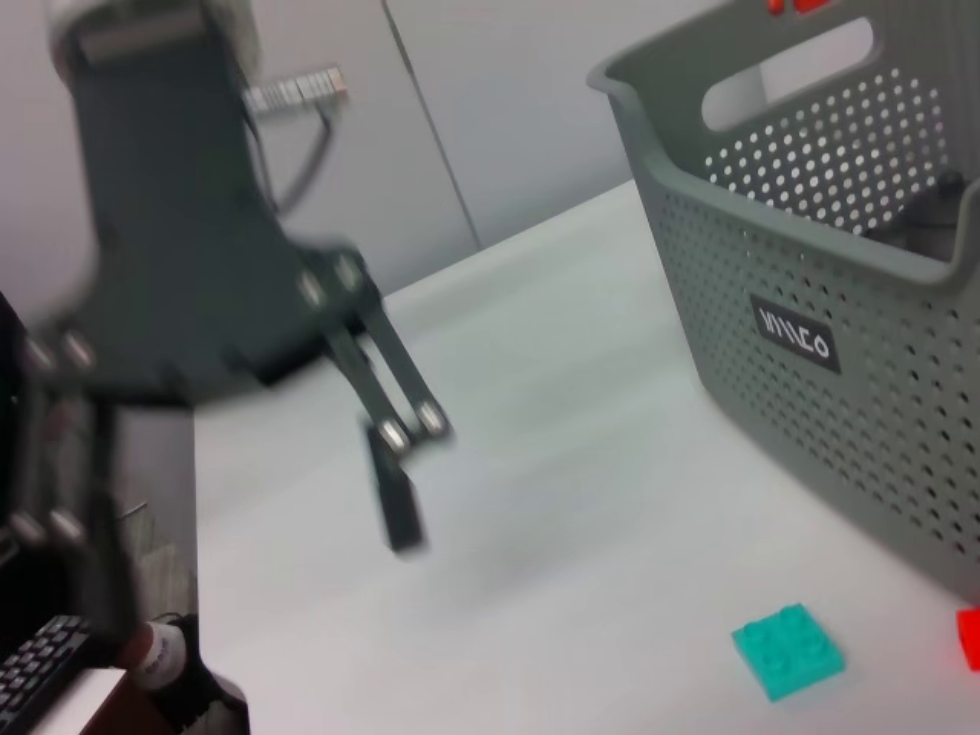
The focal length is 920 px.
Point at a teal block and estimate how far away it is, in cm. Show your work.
Location: (786, 651)
Edges: (750, 670), (826, 632)
Apparent size = √((826 - 750)² + (670 - 632)²) = 85 px
Actual size ≈ 3.3 cm
Distance = focal length × actual size / apparent size = 920 × 3.3 / 85 = 35.7 cm
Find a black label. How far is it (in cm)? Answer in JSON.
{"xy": [795, 331], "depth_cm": 37.0}
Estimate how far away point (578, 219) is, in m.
0.850
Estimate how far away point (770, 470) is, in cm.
46.8
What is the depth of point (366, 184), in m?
0.865
